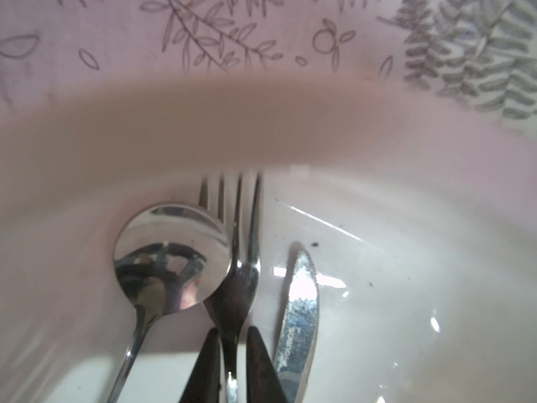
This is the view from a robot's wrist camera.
Prompt: If only the left half of the picture were kept, would the spoon at (x=172, y=260) be cropped out?
Response: No.

Prompt: Placing cropped thumbnails of the spoon at (x=172, y=260) and the knife at (x=299, y=312) side by side in their original left-to-right order, which would be at the left end, the spoon at (x=172, y=260) or the knife at (x=299, y=312)?
Response: The spoon.

